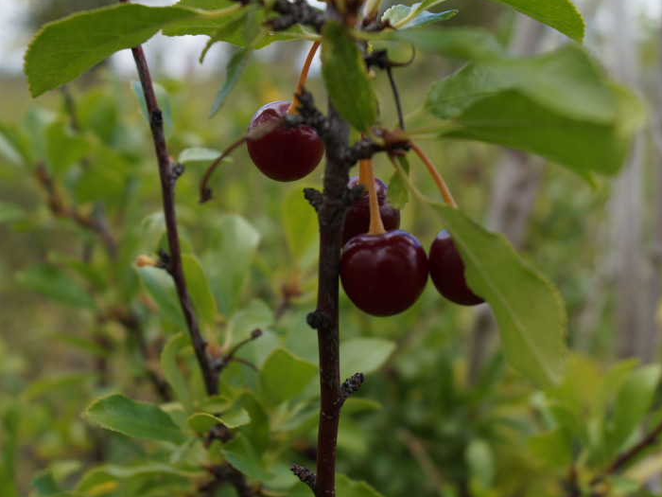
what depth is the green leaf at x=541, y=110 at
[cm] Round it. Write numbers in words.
eleven centimetres
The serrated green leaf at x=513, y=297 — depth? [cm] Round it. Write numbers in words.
twelve centimetres
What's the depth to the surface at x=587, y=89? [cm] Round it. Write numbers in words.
ten centimetres
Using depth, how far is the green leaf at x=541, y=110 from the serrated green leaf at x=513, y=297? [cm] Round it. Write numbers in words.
three centimetres
